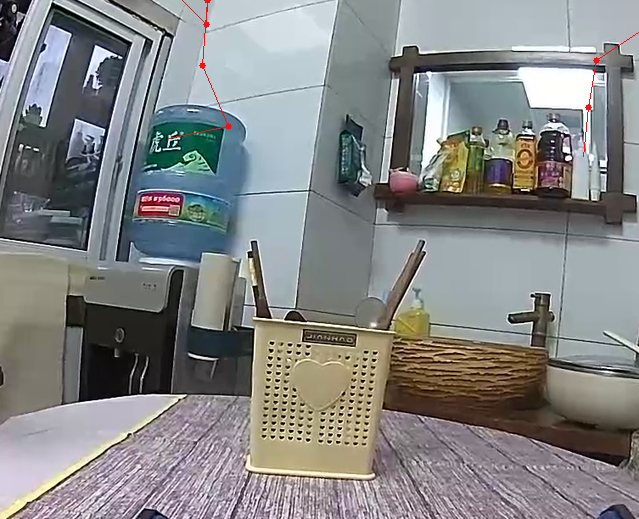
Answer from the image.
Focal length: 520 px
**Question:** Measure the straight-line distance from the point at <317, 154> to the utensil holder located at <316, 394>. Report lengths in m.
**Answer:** 0.94

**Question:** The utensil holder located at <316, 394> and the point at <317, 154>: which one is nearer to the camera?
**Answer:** utensil holder located at <316, 394>

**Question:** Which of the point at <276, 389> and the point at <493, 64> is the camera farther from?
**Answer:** point at <493, 64>

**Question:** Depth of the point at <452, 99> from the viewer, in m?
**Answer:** 1.60

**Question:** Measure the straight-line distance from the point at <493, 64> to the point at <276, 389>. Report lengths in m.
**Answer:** 1.39

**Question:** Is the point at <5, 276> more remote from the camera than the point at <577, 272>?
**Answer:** Nope.

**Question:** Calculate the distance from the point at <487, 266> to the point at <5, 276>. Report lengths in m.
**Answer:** 1.29

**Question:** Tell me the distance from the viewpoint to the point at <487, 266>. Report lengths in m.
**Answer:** 1.46

